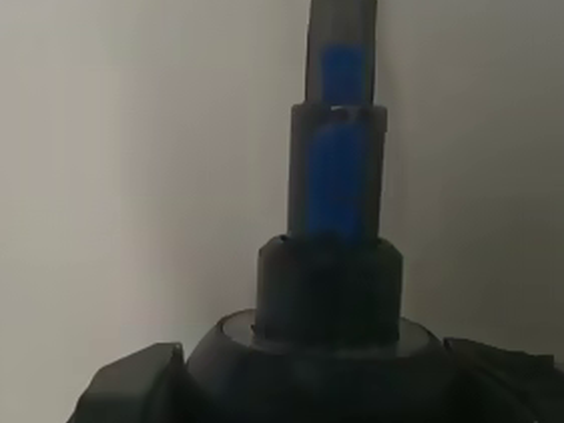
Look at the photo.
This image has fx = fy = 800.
camera range to point (x=91, y=65) = 13.4 cm.
point (x=376, y=253) depth estimate = 8.7 cm.
point (x=133, y=177) to point (x=376, y=253) straight line = 5.7 cm.
point (x=65, y=161)/point (x=380, y=289) closer to camera = Point (x=380, y=289).
front-most of point (x=133, y=177), point (x=484, y=131) = Point (x=484, y=131).
est. distance point (x=43, y=97) to point (x=380, y=289) = 8.1 cm.
